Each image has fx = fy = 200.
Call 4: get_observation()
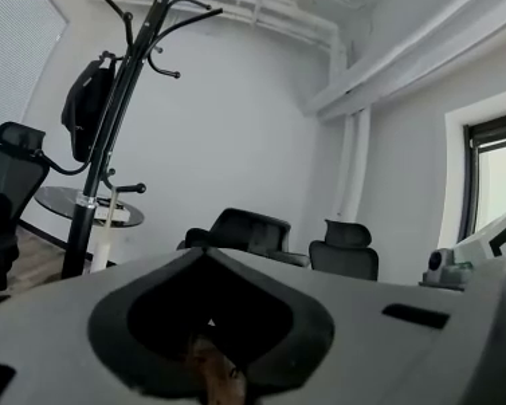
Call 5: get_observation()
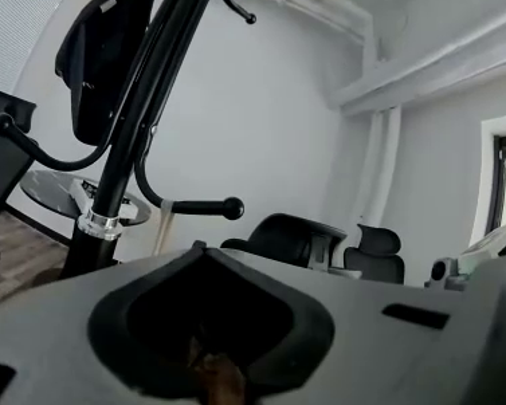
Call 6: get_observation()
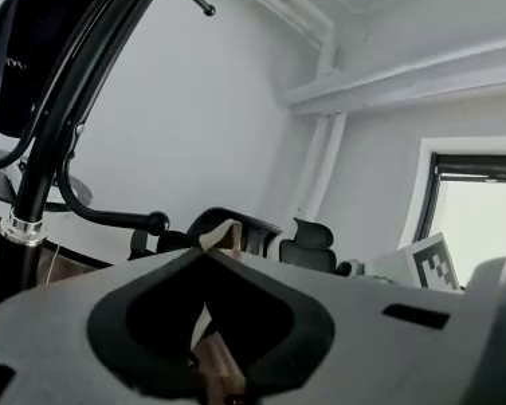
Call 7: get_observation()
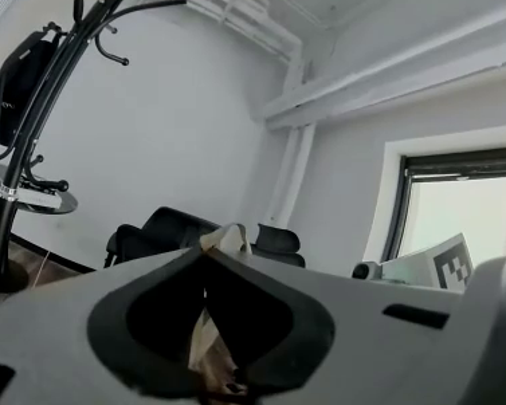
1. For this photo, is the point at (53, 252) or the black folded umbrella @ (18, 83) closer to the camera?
black folded umbrella @ (18, 83)
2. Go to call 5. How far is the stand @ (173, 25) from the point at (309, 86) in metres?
1.85
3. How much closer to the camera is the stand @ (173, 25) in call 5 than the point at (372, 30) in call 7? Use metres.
1.11
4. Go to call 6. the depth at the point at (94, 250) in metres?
1.34
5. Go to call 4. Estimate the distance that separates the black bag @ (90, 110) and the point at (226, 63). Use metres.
1.77
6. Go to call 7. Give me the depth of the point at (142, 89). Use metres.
1.41
